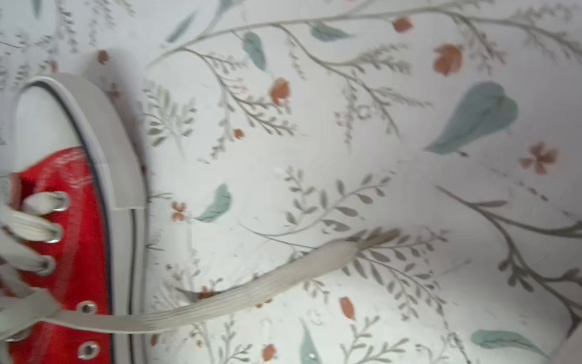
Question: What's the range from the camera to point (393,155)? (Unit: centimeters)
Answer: It's roughly 15.0 centimeters from the lens.

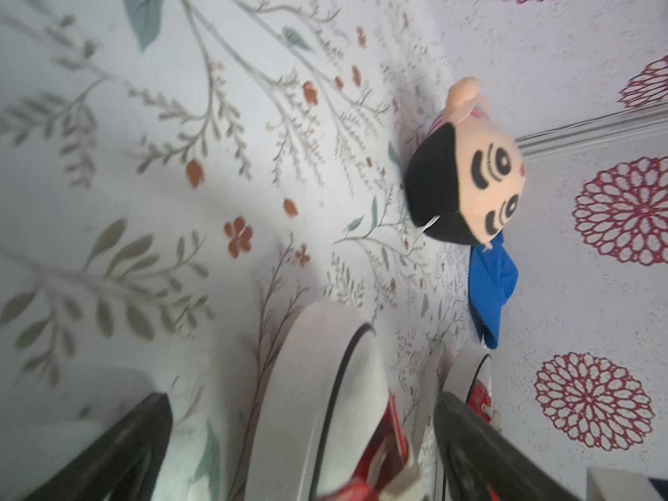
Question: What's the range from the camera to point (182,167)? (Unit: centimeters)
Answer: It's roughly 9.7 centimeters from the lens.

